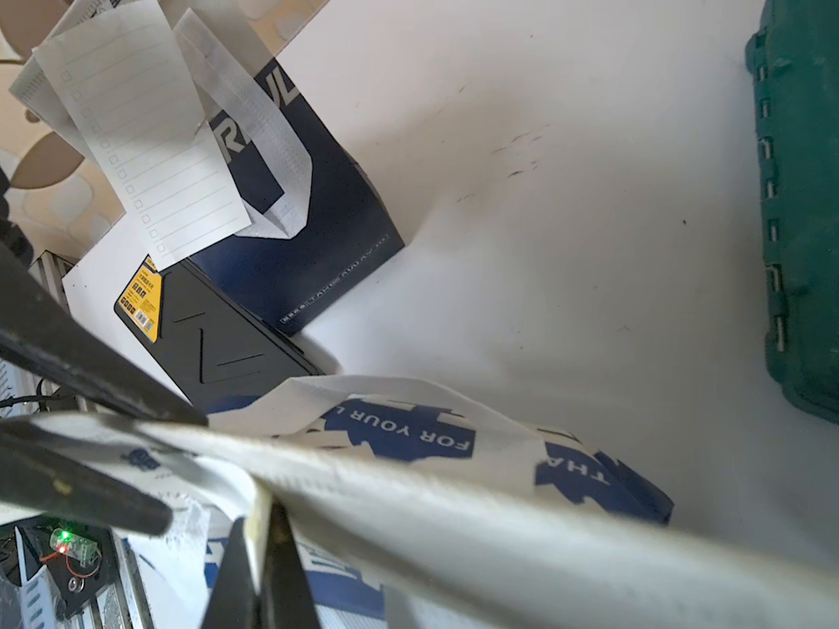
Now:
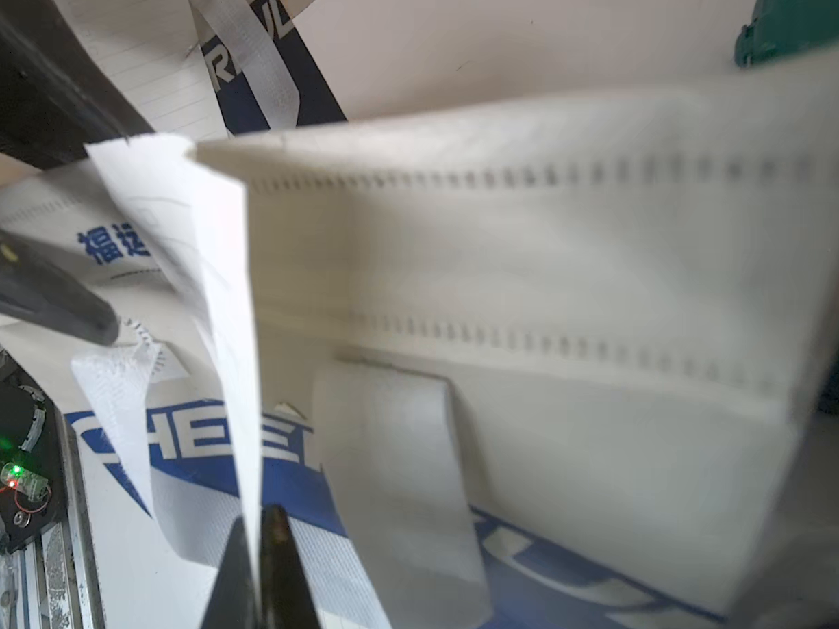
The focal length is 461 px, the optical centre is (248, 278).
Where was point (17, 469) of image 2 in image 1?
[66, 534]
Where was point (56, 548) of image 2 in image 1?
[112, 610]
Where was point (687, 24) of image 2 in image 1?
[692, 28]
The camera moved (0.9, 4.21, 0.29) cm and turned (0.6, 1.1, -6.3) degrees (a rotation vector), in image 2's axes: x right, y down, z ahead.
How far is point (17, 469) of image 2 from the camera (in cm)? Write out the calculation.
Match in image 1: (66, 534)
Lens distortion: small, but non-square pixels can throw off triangulation
Estimated depth ~ 41.2 cm
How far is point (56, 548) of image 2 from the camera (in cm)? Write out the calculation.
Match in image 1: (112, 610)
Lens distortion: small, but non-square pixels can throw off triangulation
Estimated depth ~ 38.0 cm
